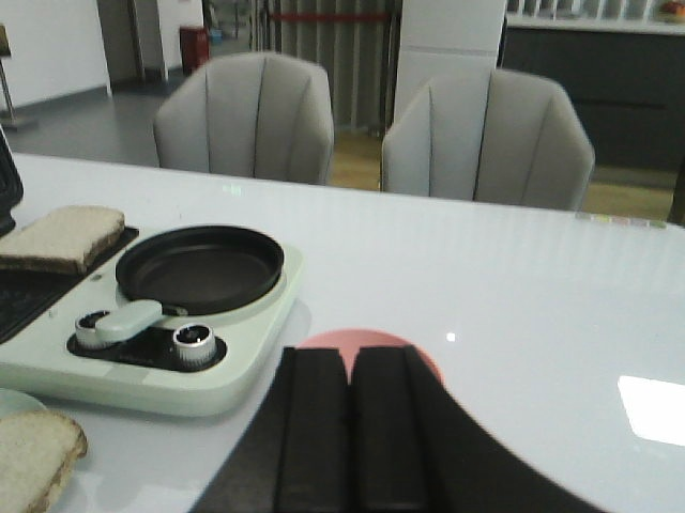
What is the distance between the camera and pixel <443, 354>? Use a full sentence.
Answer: From the viewpoint of this photo, pixel <443, 354> is 53.1 centimetres away.
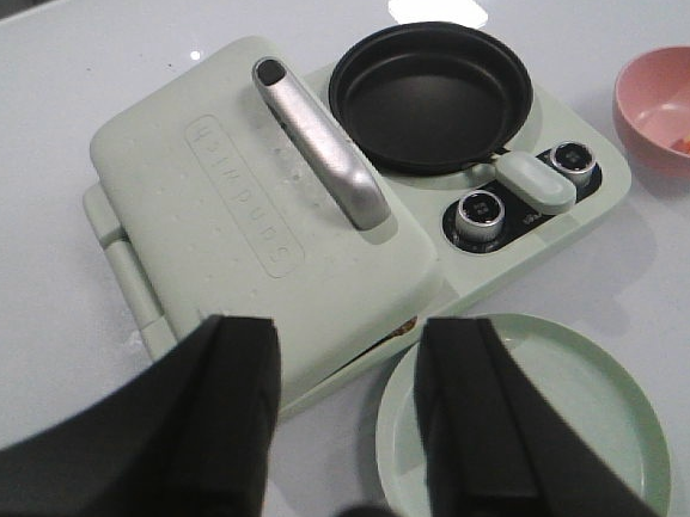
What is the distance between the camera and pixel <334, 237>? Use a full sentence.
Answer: From the viewpoint of this photo, pixel <334, 237> is 36.0 centimetres away.
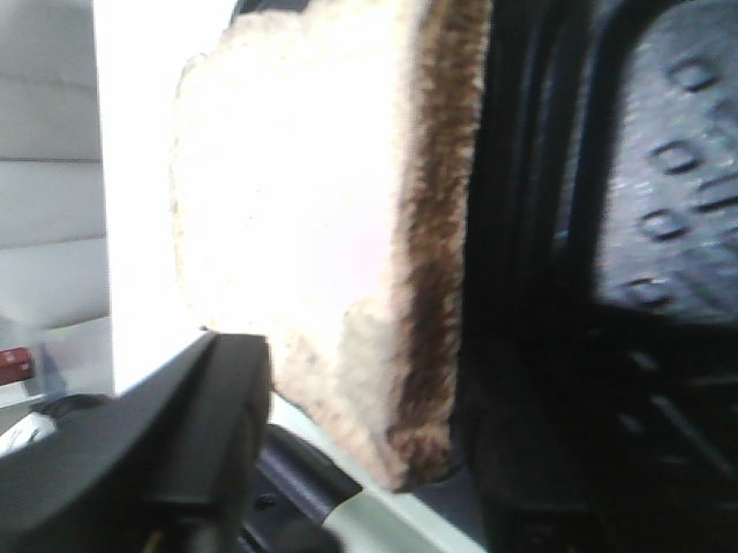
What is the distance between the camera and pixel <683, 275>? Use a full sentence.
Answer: From the viewpoint of this photo, pixel <683, 275> is 9.5 centimetres away.
